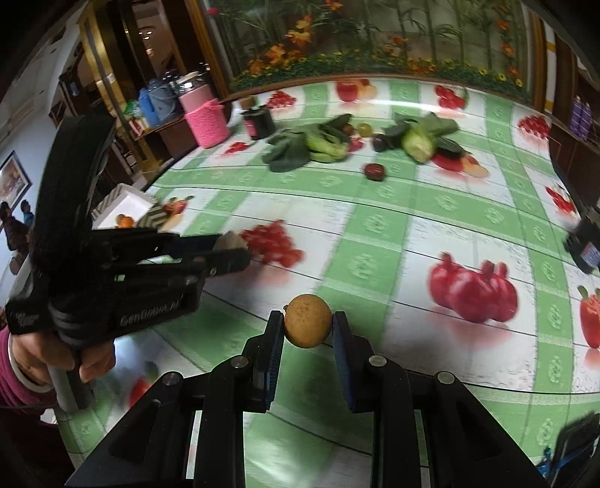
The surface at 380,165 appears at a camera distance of 0.24 m.
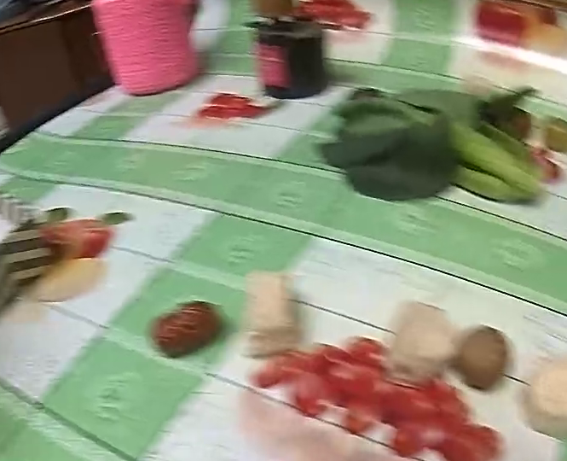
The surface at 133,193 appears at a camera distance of 0.32 m.
